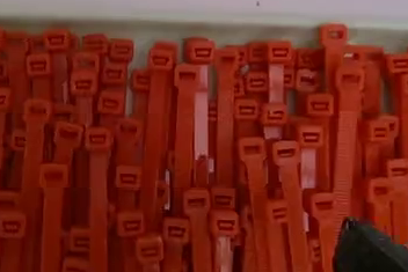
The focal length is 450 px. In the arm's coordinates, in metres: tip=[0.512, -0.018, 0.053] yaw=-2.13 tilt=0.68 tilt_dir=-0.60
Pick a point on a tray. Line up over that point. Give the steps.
Tray: pixel (143, 21)
Going straight down, the gripper lands at: (136, 223)
Gap right in the image ≈ 0.002 m
Gap up in the image ≈ 0.073 m
Image right, in the arm's axes = (cos(yaw), sin(yaw)) = (cos(-2.13), sin(-2.13)) = (-0.531, -0.848)
Image up, in the arm's axes = (-sin(yaw), cos(yaw)) = (0.848, -0.531)
Move = gap right × image right + gap up × image up = 0.002 × (-0.531, -0.848) + 0.073 × (0.848, -0.531) = (0.061, -0.040) m
Target = tip + move = (0.512, -0.018) + (0.061, -0.040) = (0.573, -0.058) m
Distance to move = √(0.061² + (-0.040)²) = 0.073 m
Lined up before the move (within 0.02 m)? 0.073 ≥ 0.02, so no
